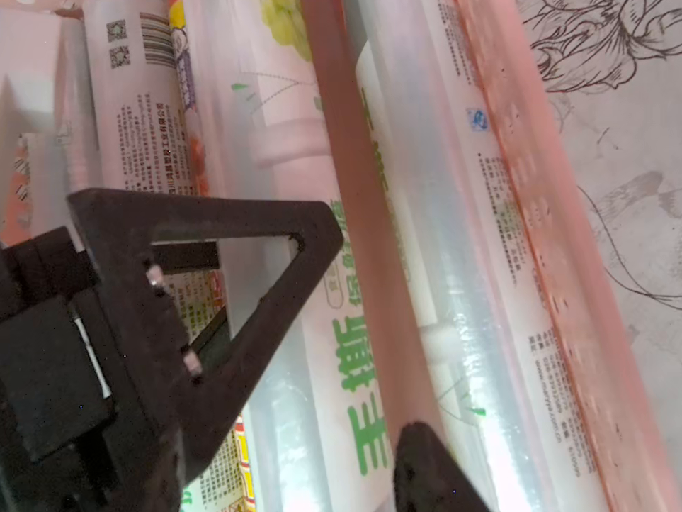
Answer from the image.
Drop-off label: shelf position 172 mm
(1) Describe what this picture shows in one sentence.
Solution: A black gripper is over a pink container holding several plastic-wrapped rolls, some with green Chinese lettering on their labels.
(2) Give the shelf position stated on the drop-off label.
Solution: 172 mm
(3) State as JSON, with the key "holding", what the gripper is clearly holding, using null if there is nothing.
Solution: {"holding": null}
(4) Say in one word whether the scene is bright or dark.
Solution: Bright
(5) how far the green-printed rolls at (354,353) from the surface at (202,84)
Measure in cm.
Solution: around 10.3 centimetres
(6) how far behind the surface at (348,276), depth-wise, is the surface at (661,408) in cm?
Solution: around 4.7 centimetres
(7) I need to know which is nearer the camera, the surface at (527,27) or the surface at (313,448).
Solution: the surface at (313,448)
(8) Based on this photo, what's the distance between the surface at (661,408) and the surface at (527,27) in cm?
Solution: around 15.7 centimetres
